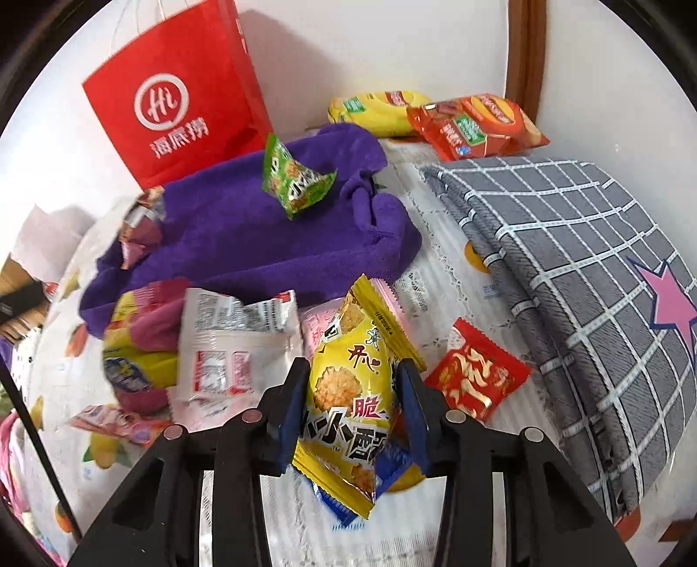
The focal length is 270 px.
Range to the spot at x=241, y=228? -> 0.242m
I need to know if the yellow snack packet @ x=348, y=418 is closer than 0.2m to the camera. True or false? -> True
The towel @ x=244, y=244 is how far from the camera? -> 0.228m
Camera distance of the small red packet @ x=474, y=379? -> 0.122m
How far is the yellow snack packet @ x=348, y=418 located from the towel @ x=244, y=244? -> 0.193m
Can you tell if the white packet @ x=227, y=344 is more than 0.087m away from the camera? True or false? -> True
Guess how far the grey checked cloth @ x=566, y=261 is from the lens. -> 0.144m
